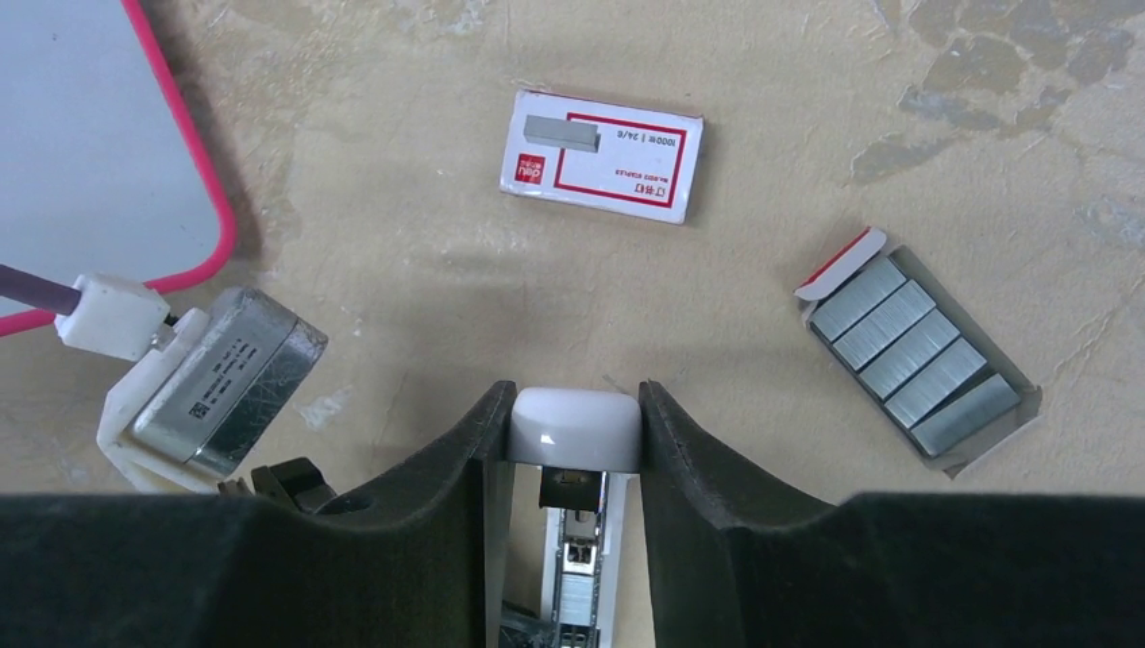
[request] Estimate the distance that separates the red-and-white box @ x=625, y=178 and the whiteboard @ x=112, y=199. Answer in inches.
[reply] 7.6 inches
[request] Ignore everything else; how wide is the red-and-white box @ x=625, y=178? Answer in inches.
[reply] 1.4 inches
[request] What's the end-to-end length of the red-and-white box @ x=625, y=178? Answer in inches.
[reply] 2.7 inches
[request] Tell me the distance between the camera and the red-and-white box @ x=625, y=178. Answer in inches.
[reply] 8.1 inches
